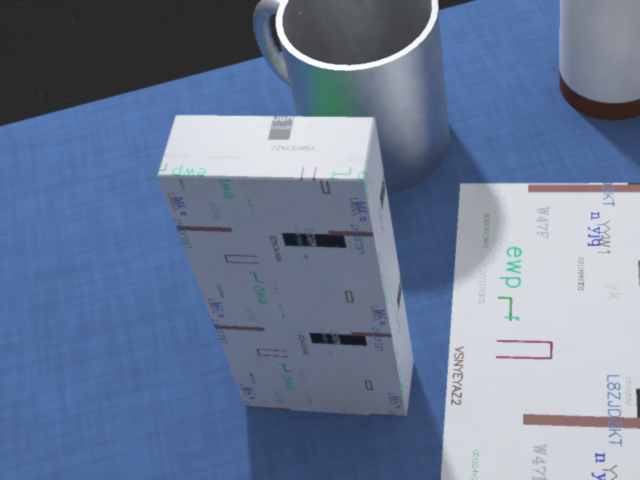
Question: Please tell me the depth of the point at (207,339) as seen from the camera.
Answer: It's roughly 26.3 in from the lens.

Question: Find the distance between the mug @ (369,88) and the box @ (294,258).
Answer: It's about 6.1 in.

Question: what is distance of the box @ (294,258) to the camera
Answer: The camera is 20.6 in from the box @ (294,258).

